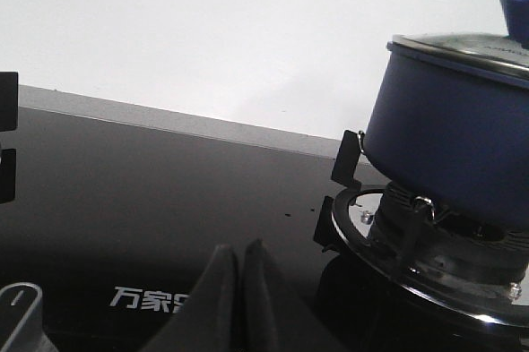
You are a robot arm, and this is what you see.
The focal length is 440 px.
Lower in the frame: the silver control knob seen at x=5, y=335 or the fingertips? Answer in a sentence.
The silver control knob seen at x=5, y=335 is lower in the frame.
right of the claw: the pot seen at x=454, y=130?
Yes.
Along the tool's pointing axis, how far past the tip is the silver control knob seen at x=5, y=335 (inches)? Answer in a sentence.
The forward offset of the silver control knob seen at x=5, y=335 from the gripper's fingertips along the gripper's pointing direction is 1.1 in.
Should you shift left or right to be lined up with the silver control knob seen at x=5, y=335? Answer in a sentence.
With respect to the fingers, the silver control knob seen at x=5, y=335 is located on the left.
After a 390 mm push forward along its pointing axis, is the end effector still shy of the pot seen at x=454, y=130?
No.
